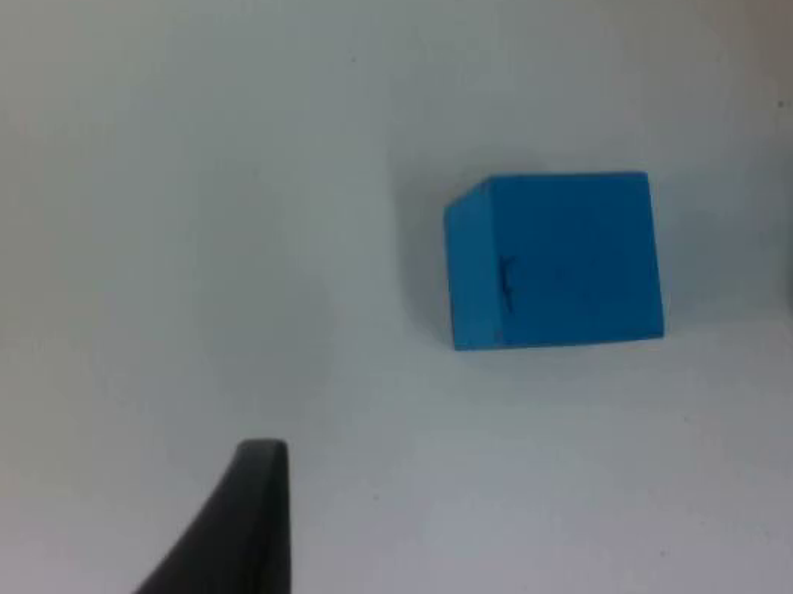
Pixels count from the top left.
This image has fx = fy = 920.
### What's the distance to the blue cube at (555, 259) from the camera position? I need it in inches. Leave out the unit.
10.5

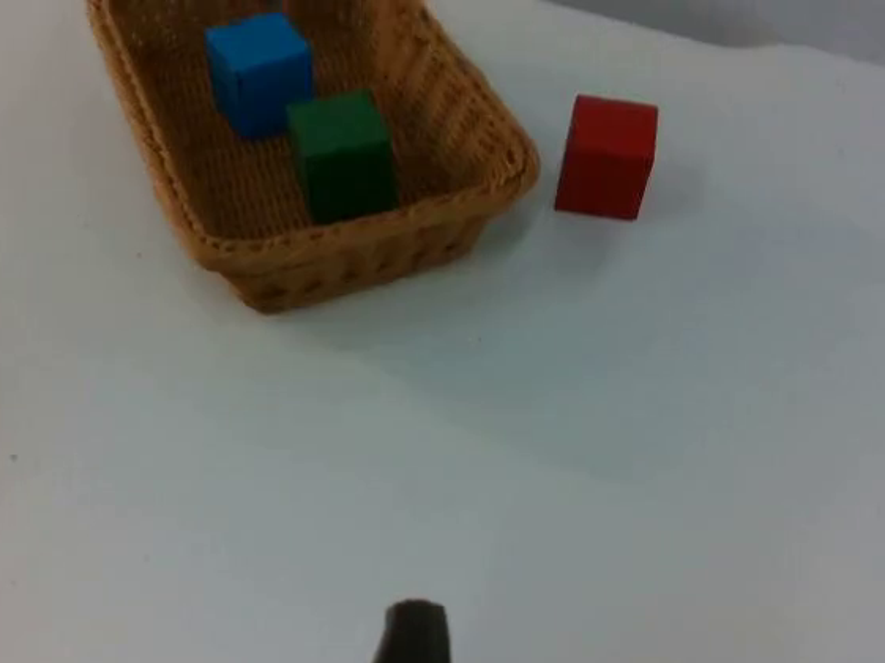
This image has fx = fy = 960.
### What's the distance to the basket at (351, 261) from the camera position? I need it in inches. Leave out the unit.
19.6

